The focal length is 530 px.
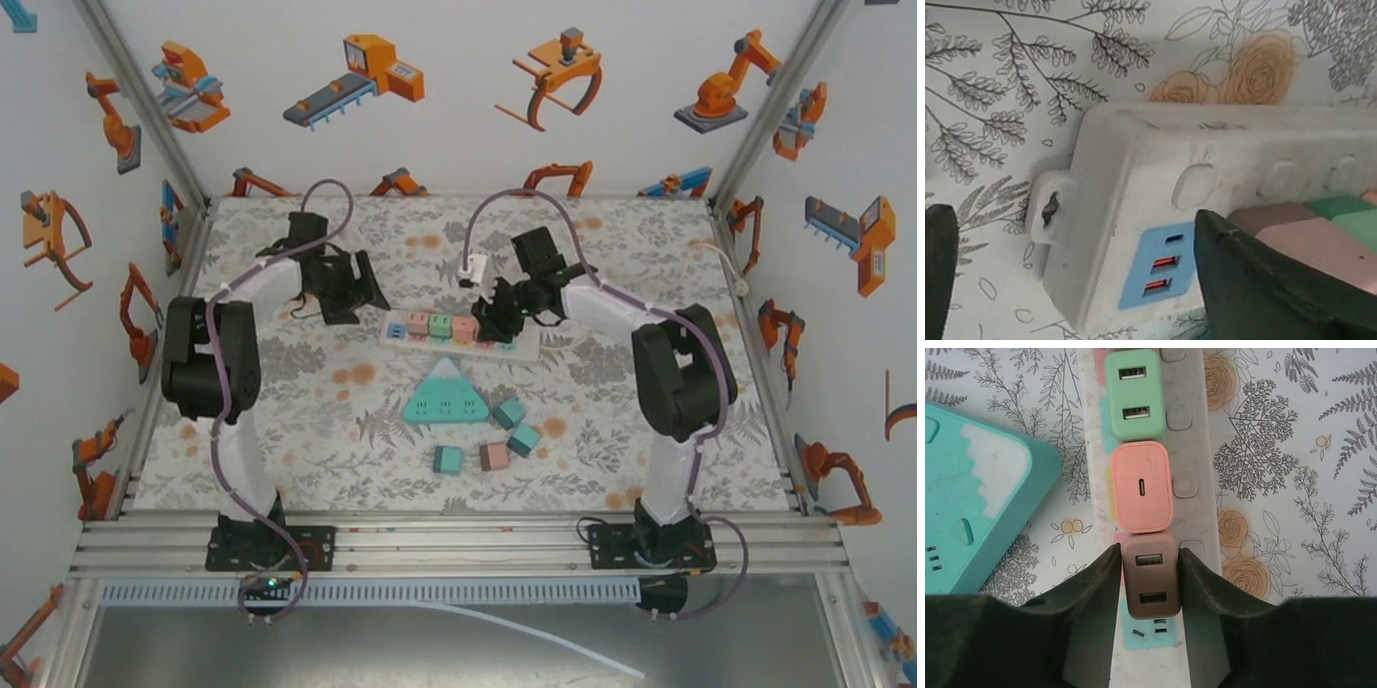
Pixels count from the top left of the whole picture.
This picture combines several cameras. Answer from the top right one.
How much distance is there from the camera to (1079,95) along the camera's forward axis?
0.170 metres

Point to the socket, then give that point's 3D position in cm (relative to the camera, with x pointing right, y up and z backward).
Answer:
(1251, 150), at (3.3, 0.7, -18.7)

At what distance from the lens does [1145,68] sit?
18.2cm

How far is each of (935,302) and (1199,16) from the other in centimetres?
12.6

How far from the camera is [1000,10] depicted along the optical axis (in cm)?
13.9

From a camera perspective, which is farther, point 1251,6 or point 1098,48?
point 1251,6

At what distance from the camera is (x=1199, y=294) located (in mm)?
213

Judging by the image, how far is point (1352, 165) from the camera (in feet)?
0.769

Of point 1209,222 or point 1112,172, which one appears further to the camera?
point 1112,172

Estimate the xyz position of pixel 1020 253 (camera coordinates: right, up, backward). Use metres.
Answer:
(-0.047, -0.030, -0.188)

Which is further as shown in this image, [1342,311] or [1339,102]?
[1339,102]

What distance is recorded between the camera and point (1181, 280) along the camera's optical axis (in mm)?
200

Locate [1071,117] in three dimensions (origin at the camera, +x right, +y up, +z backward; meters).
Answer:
(-0.026, 0.017, -0.172)

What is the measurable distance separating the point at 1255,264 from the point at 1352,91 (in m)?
0.189

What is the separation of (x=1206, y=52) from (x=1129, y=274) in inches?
3.28

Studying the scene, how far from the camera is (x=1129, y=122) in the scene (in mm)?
162

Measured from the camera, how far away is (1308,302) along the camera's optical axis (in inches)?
3.34

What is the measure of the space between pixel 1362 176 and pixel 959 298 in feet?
0.575
